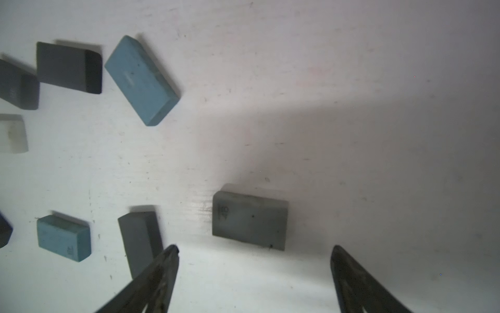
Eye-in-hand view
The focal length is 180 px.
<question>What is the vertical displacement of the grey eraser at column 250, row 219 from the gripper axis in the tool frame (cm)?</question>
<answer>1.3 centimetres up</answer>
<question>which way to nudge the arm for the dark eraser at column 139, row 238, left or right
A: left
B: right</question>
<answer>A: left</answer>
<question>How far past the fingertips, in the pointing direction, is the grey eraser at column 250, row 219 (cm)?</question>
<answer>1.2 centimetres</answer>
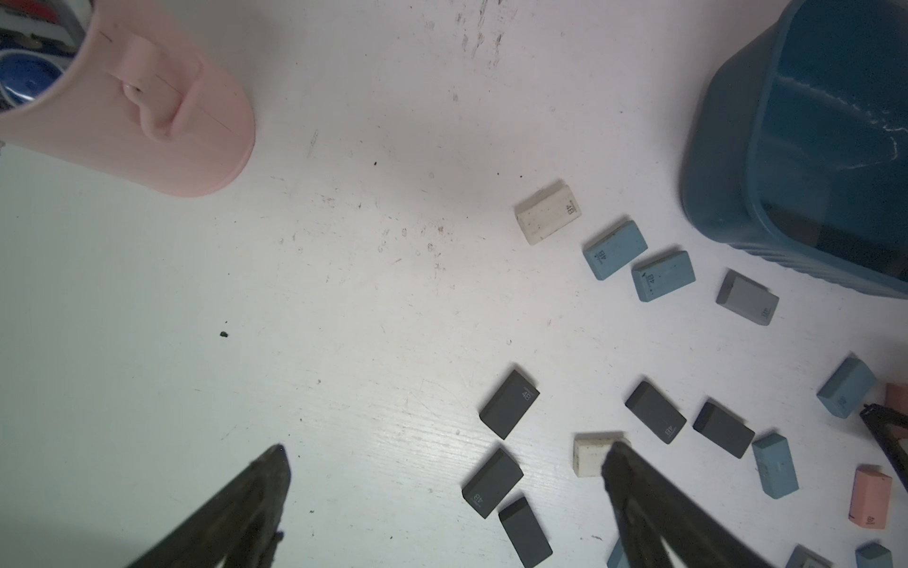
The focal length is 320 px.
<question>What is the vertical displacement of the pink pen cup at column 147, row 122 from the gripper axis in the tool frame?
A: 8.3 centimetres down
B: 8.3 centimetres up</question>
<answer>B: 8.3 centimetres up</answer>
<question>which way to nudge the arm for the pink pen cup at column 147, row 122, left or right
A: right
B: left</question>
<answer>B: left</answer>
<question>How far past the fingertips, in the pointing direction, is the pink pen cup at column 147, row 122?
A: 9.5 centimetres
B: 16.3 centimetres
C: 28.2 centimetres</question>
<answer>A: 9.5 centimetres</answer>
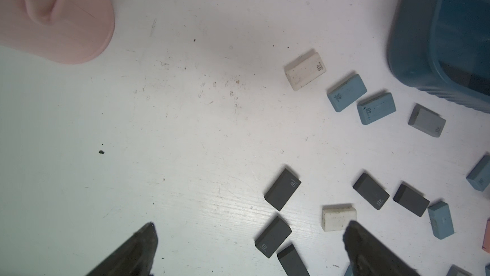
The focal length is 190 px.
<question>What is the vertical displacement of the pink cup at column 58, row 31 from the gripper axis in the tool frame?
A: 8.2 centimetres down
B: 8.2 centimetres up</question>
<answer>B: 8.2 centimetres up</answer>
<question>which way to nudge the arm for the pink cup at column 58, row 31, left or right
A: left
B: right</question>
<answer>A: left</answer>
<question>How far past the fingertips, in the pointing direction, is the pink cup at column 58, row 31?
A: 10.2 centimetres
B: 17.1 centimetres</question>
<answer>A: 10.2 centimetres</answer>
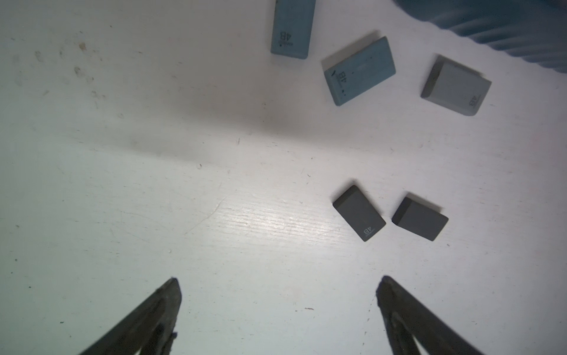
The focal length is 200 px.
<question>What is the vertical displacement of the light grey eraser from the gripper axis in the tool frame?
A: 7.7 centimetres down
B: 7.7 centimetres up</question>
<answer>B: 7.7 centimetres up</answer>
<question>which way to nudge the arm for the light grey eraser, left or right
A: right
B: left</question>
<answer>A: right</answer>
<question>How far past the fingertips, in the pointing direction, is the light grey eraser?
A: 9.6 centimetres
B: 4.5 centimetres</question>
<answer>A: 9.6 centimetres</answer>
